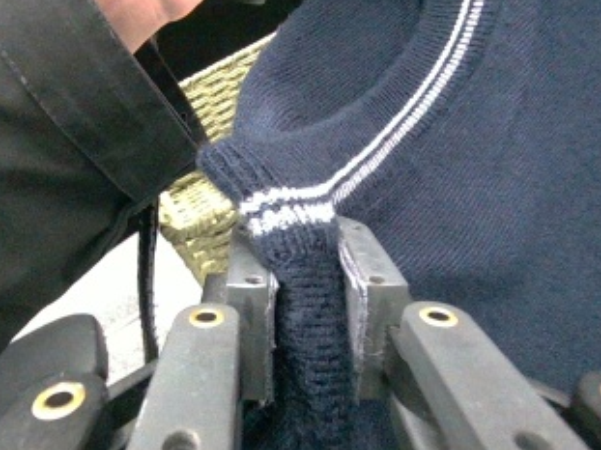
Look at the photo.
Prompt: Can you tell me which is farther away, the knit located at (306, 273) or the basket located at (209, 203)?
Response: The basket

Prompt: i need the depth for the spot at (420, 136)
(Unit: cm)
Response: Around 13.8 cm

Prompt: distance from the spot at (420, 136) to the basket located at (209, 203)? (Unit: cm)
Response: Around 15.2 cm

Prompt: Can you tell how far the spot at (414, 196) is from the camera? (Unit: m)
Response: Around 0.139 m

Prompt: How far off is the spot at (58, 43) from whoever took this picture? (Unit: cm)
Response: Around 14.1 cm

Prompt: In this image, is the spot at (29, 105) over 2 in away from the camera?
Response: Yes

